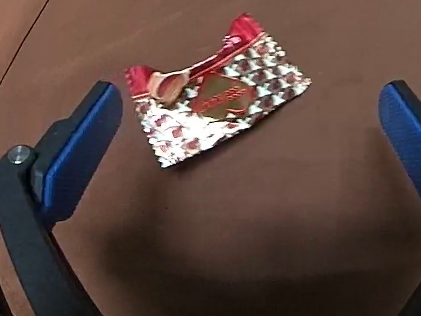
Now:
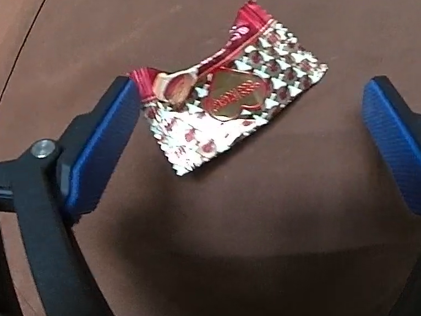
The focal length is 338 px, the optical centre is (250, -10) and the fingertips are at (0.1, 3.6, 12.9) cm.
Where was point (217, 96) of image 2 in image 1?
[205, 98]
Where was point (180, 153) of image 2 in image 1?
[167, 147]
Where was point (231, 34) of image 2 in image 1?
[224, 42]
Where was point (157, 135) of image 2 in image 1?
[147, 129]
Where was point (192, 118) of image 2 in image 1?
[181, 116]
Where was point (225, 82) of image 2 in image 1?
[214, 85]
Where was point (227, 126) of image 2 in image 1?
[212, 127]
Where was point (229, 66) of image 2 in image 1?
[219, 71]
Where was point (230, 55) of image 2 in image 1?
[220, 61]
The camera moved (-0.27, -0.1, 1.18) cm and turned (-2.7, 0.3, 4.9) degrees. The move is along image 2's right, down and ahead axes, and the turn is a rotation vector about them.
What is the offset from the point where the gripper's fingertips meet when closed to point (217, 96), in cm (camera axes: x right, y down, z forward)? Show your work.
Match in image 1: (205, 98)
Lens distortion: too large to triangulate
Estimated depth ≈ 13.7 cm
Right of the camera = (x − centre x) × depth / focal length = (217 − 250) × 13.7 / 338 = -1.3 cm
Down from the camera = (y − centre y) × depth / focal length = (96 − (-10)) × 13.7 / 338 = 4.3 cm
From the fingertips = (right, down, depth) − fingertips = (-1.3, 4.3, 13.7) − (0.1, 3.6, 12.9) = (-1.4, 0.7, 0.8) cm
Between the fingers? maybe
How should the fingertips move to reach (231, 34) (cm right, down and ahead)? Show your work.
Match in image 1: (224, 42)
Lens distortion: small
Corrected for the turn = (224, 42) rotated by (2.7, -0.3, -4.9) degrees = (226, 28)
Parallax in y = 28 − 34 = -6 px, too small to triangulate
Estimated depth ≈ 16.1 cm
Right of the camera = (x − centre x) × depth / focal length = (231 − 250) × 16.1 / 338 = -0.9 cm
Down from the camera = (y − centre y) × depth / focal length = (34 − (-10)) × 16.1 / 338 = 2.1 cm
From the fingertips = (right, down, depth) − fingertips = (-0.9, 2.1, 16.1) − (0.1, 3.6, 12.9) = (-1.0, -1.5, 3.2) cm
Between the fingers? no
